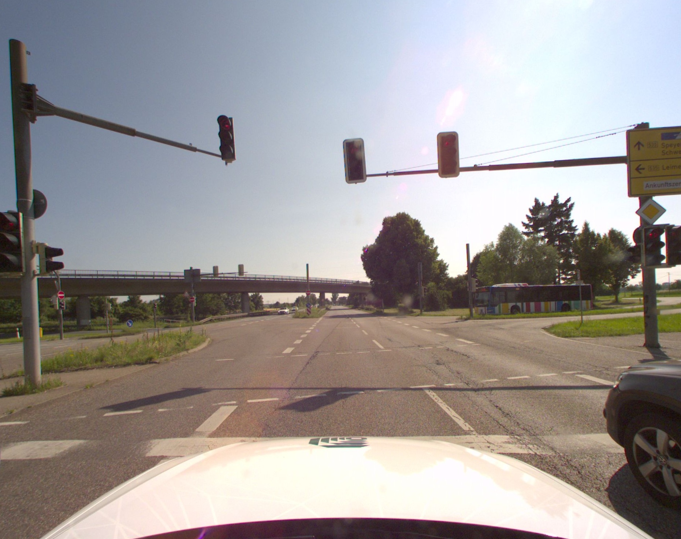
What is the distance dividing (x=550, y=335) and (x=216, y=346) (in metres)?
14.0

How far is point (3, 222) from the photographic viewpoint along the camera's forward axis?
6.50 metres

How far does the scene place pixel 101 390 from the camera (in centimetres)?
643

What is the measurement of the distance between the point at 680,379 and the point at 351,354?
8497 mm

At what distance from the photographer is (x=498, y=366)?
8.18m

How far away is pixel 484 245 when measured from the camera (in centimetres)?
4963

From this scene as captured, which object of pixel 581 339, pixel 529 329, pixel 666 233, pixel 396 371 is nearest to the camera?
pixel 396 371

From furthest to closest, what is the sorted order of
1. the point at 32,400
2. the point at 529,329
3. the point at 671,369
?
the point at 529,329 → the point at 32,400 → the point at 671,369

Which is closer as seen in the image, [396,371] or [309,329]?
[396,371]

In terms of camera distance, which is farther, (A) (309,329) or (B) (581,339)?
(A) (309,329)

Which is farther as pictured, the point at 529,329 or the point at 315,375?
the point at 529,329

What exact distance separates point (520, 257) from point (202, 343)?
42.6m

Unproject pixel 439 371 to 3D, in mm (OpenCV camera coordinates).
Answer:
(2213, 2251, 7840)

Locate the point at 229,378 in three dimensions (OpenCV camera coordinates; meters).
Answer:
(-2.38, 2.28, 7.32)

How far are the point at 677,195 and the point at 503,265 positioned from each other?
36.1 m

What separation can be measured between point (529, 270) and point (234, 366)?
44928 millimetres

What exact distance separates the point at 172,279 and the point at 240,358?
49.7 meters

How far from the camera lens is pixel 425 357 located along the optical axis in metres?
9.75

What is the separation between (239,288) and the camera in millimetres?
69002

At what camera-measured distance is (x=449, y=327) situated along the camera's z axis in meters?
20.9

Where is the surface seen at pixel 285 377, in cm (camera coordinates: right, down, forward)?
(-118, 225, 733)

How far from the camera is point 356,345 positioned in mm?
12937

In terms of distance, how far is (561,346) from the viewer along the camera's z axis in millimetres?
11358
